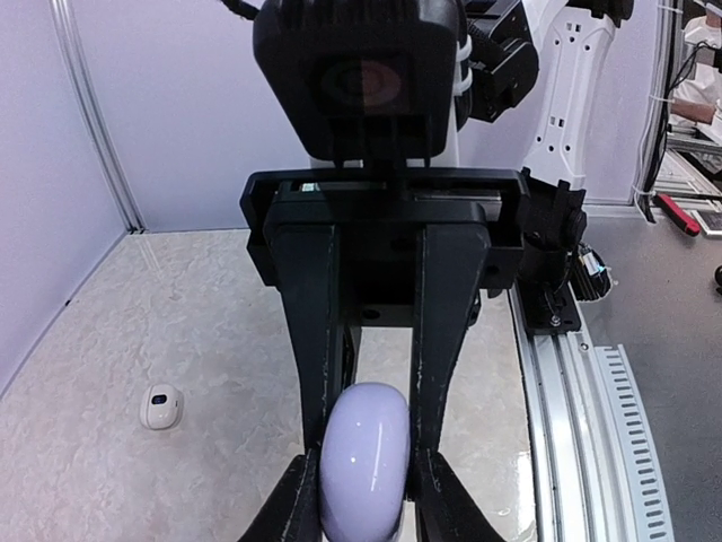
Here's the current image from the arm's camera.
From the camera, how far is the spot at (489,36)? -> It's 18.0cm away.
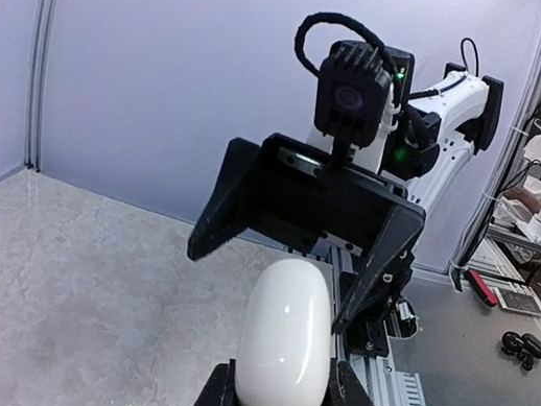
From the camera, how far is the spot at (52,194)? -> It's 65.3cm away.
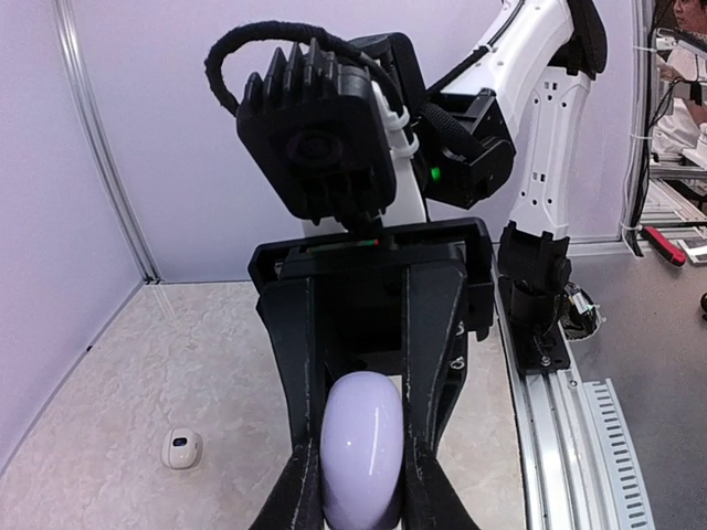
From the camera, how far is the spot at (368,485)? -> It's 7.5cm away.
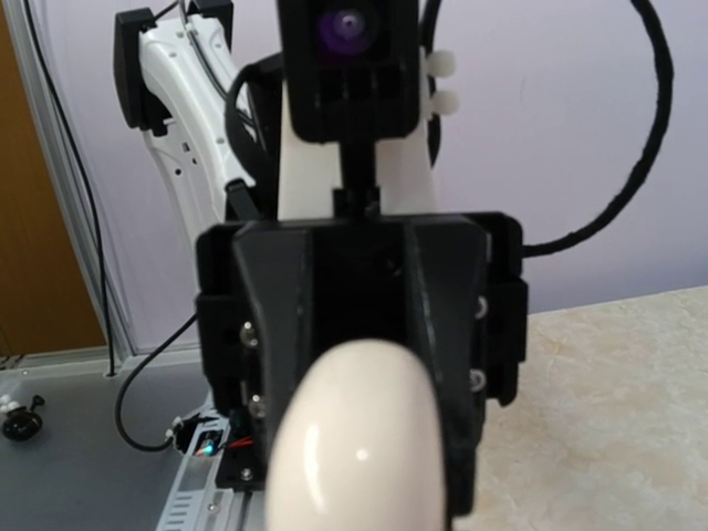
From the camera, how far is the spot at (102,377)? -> It's 76.7cm away.
